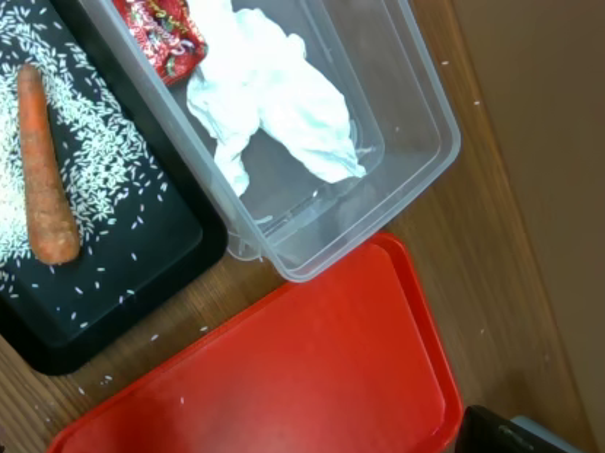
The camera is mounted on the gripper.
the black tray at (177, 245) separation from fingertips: 327 mm
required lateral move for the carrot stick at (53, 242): left
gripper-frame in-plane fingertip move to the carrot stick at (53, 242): 130 mm left, 65 mm down
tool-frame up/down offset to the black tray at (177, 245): 96 mm down
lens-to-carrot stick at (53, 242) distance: 343 mm
